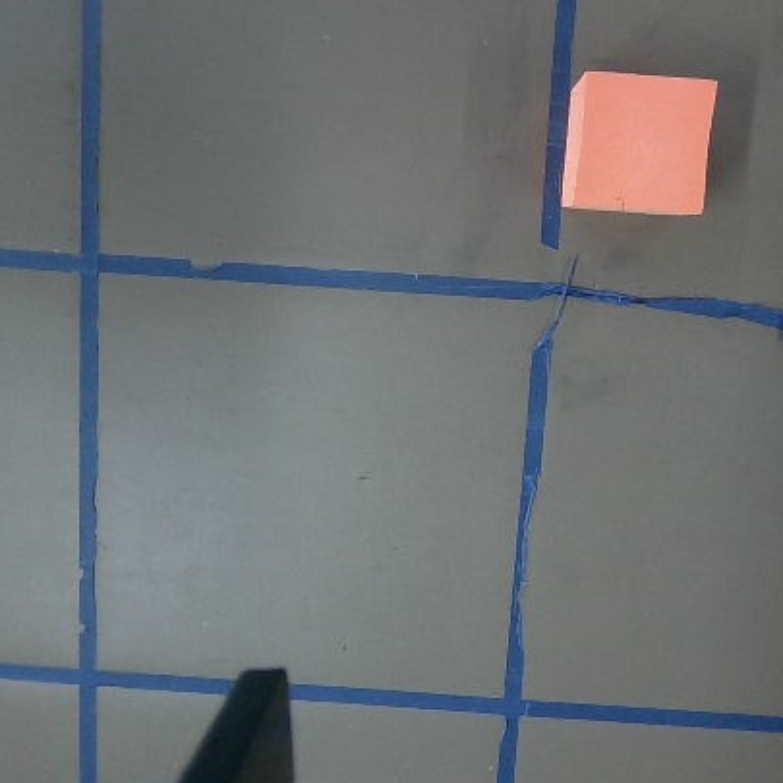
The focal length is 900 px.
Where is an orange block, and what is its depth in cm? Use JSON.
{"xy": [638, 128], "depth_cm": 41.0}
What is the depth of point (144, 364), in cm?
48.9
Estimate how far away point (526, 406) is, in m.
0.49
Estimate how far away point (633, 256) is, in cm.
47.6
